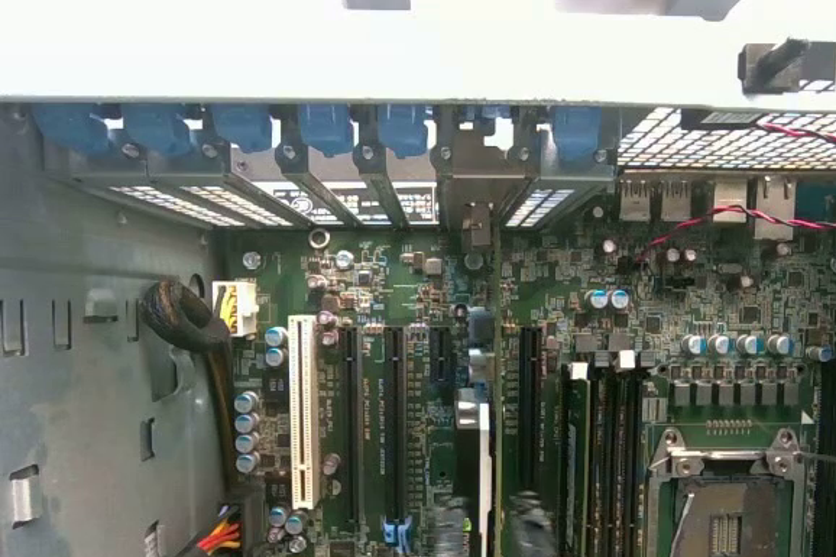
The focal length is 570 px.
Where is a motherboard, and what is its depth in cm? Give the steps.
Location: (618, 376)
Endpoints: (239, 469), (823, 413)
Size in the image = sqrt((823 - 239)^2 + (469 - 413)^2) = 587 px
True size ≈ 27.4 cm
Depth = focal length * true size / size in the image = 570 * 27.4 / 587 = 26.6 cm
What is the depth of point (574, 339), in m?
0.260
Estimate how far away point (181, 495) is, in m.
0.225
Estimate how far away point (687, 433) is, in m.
0.267
